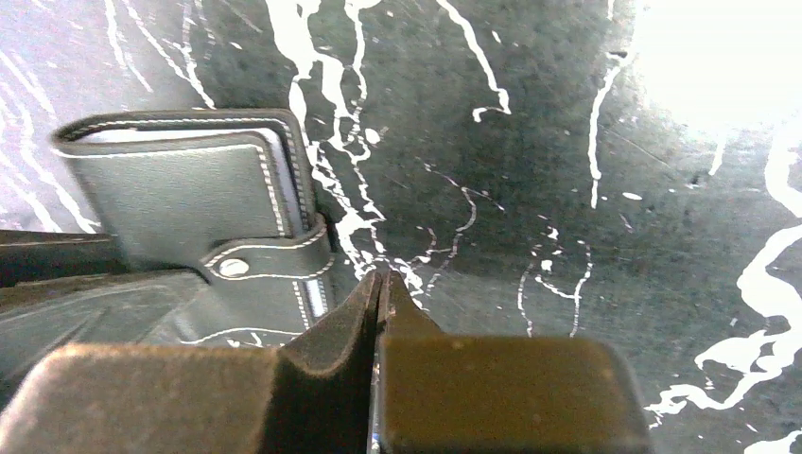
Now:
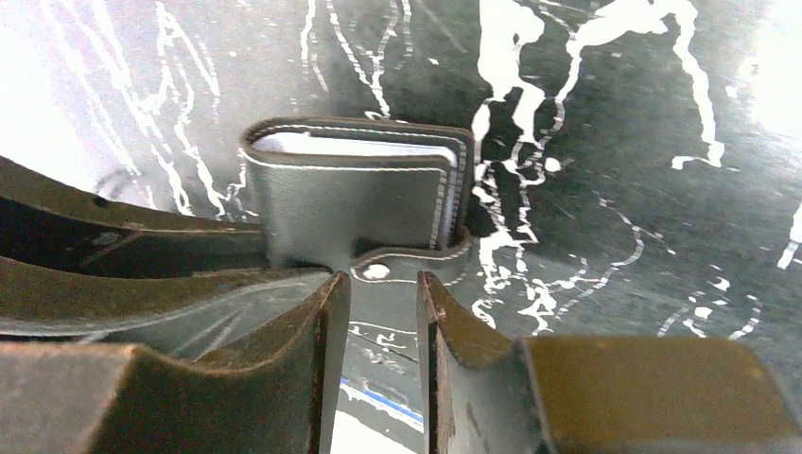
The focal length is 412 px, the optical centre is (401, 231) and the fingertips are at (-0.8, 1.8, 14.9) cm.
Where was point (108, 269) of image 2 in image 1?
out of view
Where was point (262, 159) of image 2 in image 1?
[70, 151]
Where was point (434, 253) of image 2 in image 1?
[285, 242]
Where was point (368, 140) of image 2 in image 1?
[193, 129]
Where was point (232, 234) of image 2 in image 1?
[77, 243]
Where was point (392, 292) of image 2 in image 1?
[262, 290]
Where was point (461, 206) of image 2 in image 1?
[305, 192]
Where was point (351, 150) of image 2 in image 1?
[168, 137]
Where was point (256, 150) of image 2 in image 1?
[66, 144]
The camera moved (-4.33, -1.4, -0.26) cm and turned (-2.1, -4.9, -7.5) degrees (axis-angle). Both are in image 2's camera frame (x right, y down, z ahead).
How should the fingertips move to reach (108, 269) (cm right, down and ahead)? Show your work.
Same point in image 1: out of view, so can't triangulate
Depth ≈ 14.0 cm
Right of the camera = (x - centre x) · depth / focal length = (108 - 401) · 14.0 / 412 = -10.0 cm
Down from the camera = (y - centre y) · depth / focal length = (269 - 231) · 14.0 / 412 = 1.3 cm
From the fingertips = (right, down, depth) - fingertips = (-10.0, 1.3, 14.0) - (-0.8, 1.8, 14.9) = (-9.2, -0.5, -0.9) cm
Between the fingers? no
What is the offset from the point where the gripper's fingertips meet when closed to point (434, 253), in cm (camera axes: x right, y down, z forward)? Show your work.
Same point in image 1: (285, 242)
Lens distortion: small
Without the rotation = (285, 242) rotated by (2.1, 4.9, 7.5) degrees = (323, 214)
Parallax in x = 323 - 434 = -111 px
Pixels from centre = 323 - 401 = -78 px
Depth = (focal length · move right - pixels from centre · move ahead) / parallax = (412 · (-4.33) - (-78) · (-0.26)) / (-111) = (-1783.96 - 20.28) / (-111) = -1804.24 / (-111) = 16.3 cm
Right of the camera = (x - centre x) · depth / focal length = (434 - 401) · 16.3 / 412 = 1.3 cm
Down from the camera = (y - centre y) · depth / focal length = (253 - 231) · 16.3 / 412 = 0.9 cm
From the fingertips = (right, down, depth) - fingertips = (1.3, 0.9, 16.3) - (-0.8, 1.8, 14.9) = (2.1, -0.9, 1.4) cm
Between the fingers? maybe
